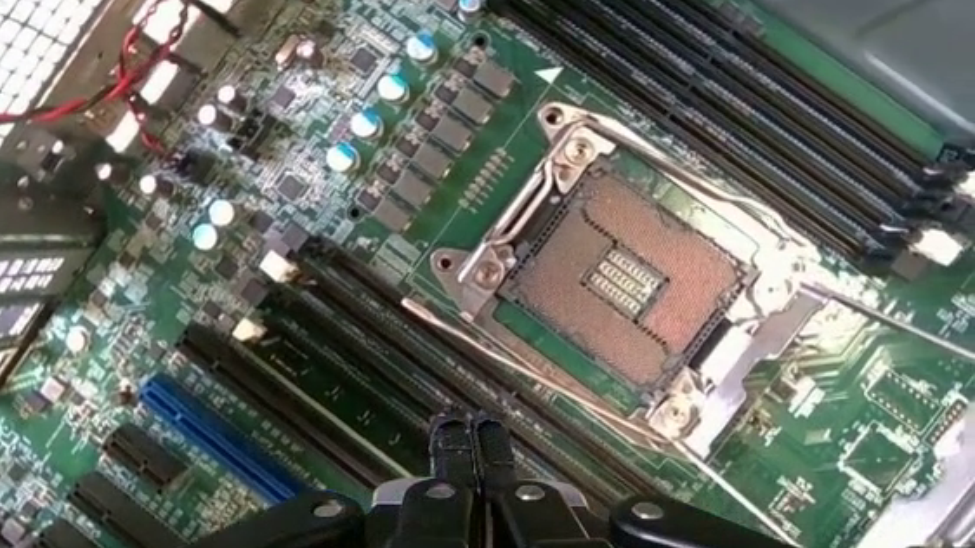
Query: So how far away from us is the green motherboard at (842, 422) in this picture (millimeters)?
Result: Roughly 203mm from the viewpoint.
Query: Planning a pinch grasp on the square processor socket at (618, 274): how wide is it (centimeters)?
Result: Maybe 5.8cm.
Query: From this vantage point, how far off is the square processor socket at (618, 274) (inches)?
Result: Somewhere near 8.1in.
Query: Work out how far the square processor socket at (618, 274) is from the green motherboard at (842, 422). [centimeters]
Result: Around 8.0cm, point to point.
